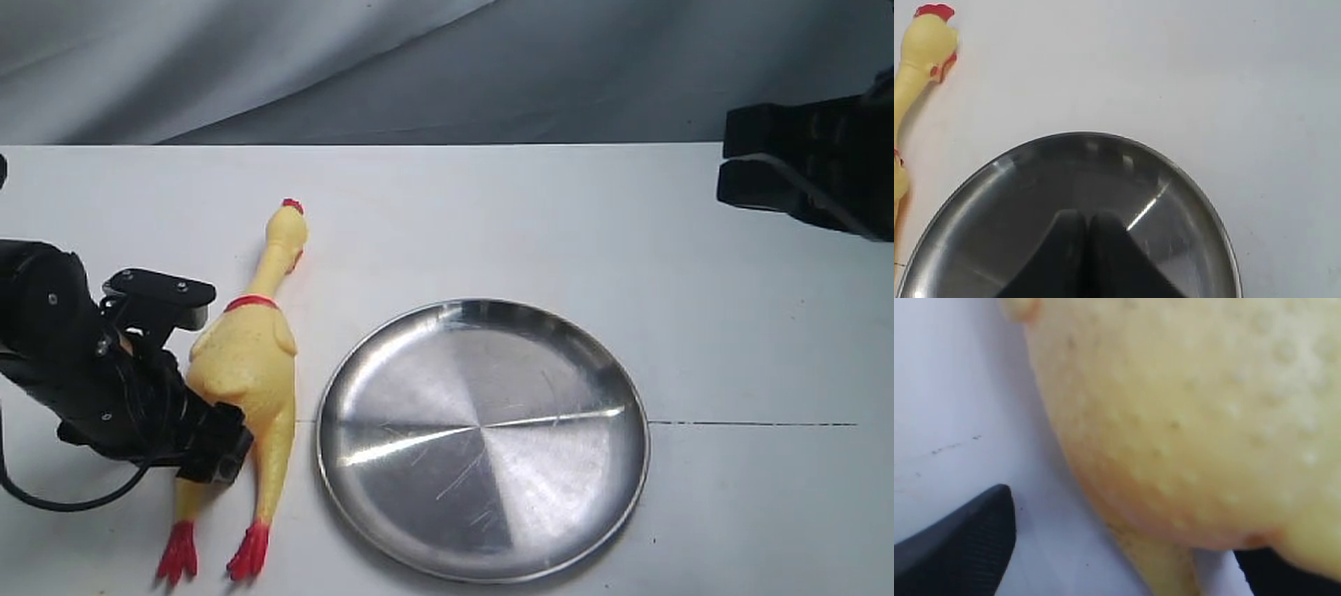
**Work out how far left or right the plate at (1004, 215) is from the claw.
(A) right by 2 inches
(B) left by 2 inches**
(B) left by 2 inches

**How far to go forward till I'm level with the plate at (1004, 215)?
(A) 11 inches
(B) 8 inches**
(A) 11 inches

